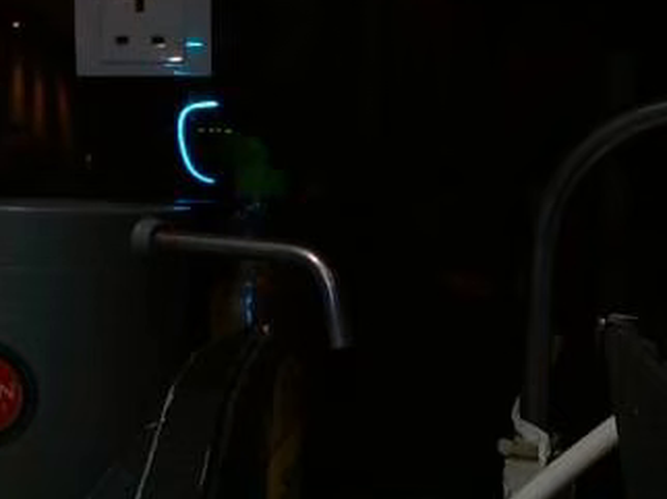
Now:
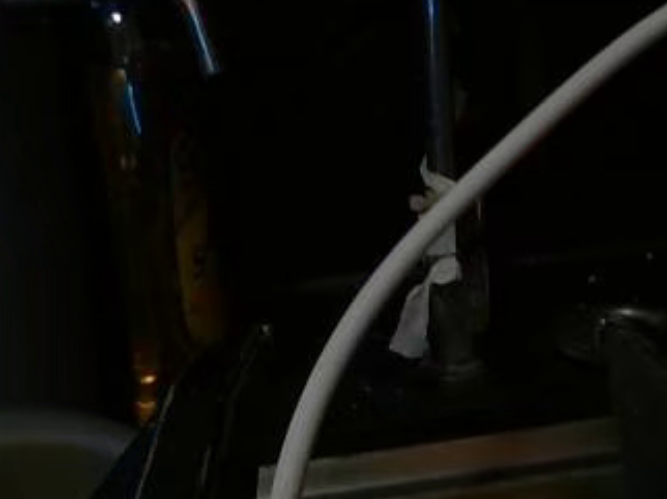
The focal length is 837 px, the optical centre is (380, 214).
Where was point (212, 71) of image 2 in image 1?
[340, 345]
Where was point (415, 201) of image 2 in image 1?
[503, 445]
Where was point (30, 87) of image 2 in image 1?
[163, 312]
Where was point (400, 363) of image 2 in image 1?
out of view
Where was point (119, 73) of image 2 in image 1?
[242, 298]
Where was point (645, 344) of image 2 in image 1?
on the gripper
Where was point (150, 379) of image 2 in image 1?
out of view
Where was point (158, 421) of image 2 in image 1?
on the gripper
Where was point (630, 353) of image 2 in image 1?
on the gripper
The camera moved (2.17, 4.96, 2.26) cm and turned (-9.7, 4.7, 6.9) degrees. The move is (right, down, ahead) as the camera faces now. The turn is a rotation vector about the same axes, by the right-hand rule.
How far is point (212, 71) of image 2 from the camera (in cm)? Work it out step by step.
In image 1: (340, 345)
Lens distortion: small
With the camera's turn undone = (340, 345) rotated by (9.7, -4.7, -6.9) degrees = (279, 211)
Disparity in y = 211 - 71 = 140 px
Pixels from centre = 211 - 214 = -3 px
Depth = (focal length * move down - pixels from centre * move ahead) / disparity = (837 * 4.96 - (-3) * 2.26) / 140 = (4151.52 - (-6.78)) / 140 = 4158.3 / 140 = 29.7 cm
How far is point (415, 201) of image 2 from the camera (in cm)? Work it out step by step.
In image 1: (503, 445)
Lens distortion: small
With the camera's turn undone = (503, 445) rotated by (9.7, -4.7, -6.9) degrees = (448, 285)
Disparity in y = 285 - 201 = 84 px
Pixels from centre = 285 - 214 = 71 px
Depth = (focal length * move down - pixels from centre * move ahead) / disparity = (837 * 4.96 - 71 * 2.26) / 84 = (4151.52 - 160.46) / 84 = 3991.06 / 84 = 47.5 cm
